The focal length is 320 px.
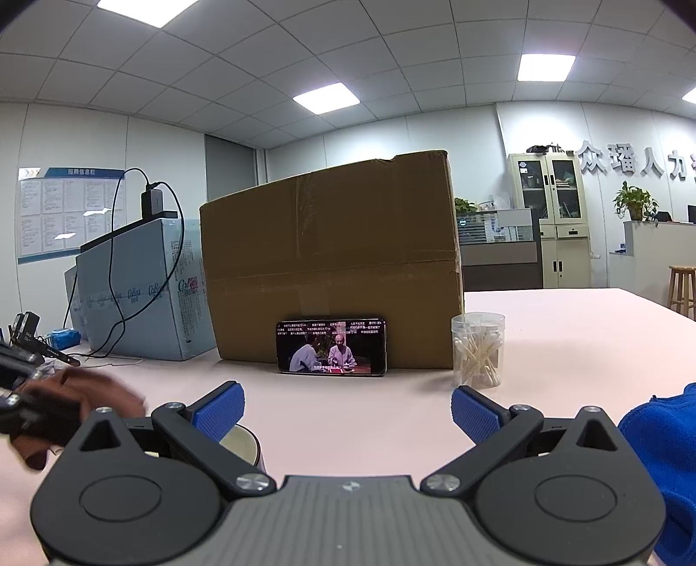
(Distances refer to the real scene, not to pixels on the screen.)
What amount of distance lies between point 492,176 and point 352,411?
4.063m

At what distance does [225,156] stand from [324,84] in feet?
6.115

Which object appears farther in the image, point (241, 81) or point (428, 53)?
point (241, 81)

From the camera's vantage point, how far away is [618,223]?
2.873 m

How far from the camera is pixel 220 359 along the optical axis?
0.571m

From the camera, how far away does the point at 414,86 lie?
9.737 feet

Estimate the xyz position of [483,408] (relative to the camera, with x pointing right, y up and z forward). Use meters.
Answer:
(0.045, -0.033, 0.100)

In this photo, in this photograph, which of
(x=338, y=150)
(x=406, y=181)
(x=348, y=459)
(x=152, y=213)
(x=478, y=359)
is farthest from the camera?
(x=338, y=150)

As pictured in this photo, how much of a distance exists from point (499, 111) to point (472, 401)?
4501 mm

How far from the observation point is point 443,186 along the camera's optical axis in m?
0.373

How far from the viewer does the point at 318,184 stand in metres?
0.433

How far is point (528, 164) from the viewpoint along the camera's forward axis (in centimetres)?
298.4

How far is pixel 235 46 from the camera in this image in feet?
6.073

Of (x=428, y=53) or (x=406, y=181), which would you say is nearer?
(x=406, y=181)

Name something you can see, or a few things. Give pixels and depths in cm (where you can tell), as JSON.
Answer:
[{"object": "bowl", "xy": [239, 442], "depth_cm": 17.8}, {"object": "blue cloth", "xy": [653, 436]}, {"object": "phone", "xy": [332, 347], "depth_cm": 44.6}, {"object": "pink table", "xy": [566, 340], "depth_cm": 44.6}, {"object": "cardboard box", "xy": [331, 261], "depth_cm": 44.4}]

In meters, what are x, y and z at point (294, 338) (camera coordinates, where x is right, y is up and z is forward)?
(-0.080, -0.044, 0.465)

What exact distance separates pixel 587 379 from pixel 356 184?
387 mm

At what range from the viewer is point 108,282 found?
624 millimetres
